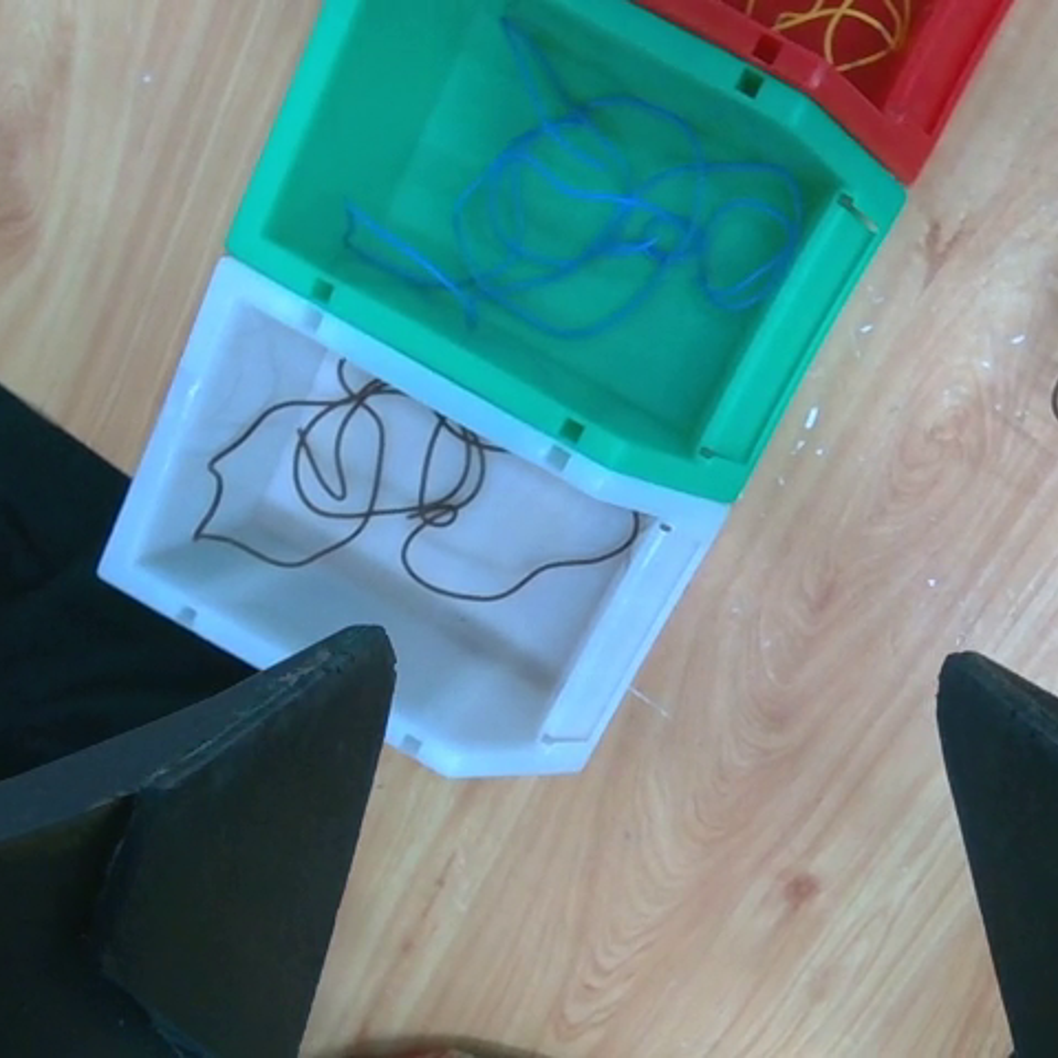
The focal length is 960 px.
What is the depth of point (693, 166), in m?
0.343
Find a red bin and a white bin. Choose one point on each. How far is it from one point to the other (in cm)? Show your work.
Red bin: pixel (891, 93), depth ~ 29.3 cm
White bin: pixel (514, 671), depth ~ 39.0 cm
Offset in the image plane ~ 23.3 cm
Depth offset = 39.0 - 29.3 = 9.7 cm
Straight-line distance = sqrt(offset in the image plane**2 + depth offset**2) = sqrt(23.3**2 + 9.7**2) = 25.2 cm
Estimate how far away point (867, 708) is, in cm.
38.3
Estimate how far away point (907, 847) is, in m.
0.393
